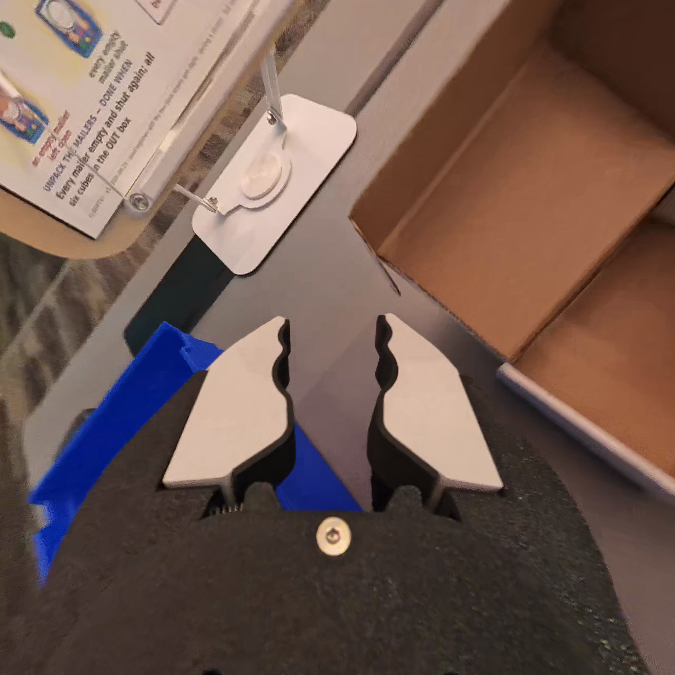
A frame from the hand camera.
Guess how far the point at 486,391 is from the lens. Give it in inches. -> 8.5 in
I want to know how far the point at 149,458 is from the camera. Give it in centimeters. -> 6.5 cm
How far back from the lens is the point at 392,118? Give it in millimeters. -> 306 mm
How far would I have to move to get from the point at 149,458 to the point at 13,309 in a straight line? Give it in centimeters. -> 373.8 cm
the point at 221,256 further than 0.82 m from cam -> no
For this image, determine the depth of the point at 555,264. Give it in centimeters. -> 16.3 cm
